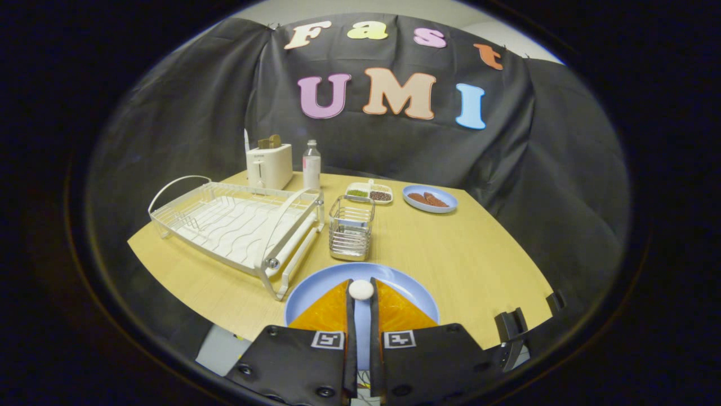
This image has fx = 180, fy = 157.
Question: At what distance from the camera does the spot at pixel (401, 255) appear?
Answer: 37.5 cm

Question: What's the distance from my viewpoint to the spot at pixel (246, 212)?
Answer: 45.4 cm

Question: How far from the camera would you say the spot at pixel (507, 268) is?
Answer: 32.1 cm

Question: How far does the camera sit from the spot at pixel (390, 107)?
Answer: 74.7 cm

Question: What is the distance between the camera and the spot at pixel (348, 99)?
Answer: 74.9 cm

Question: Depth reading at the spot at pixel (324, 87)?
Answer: 72.1 cm

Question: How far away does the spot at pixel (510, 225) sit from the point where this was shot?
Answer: 83.5 cm

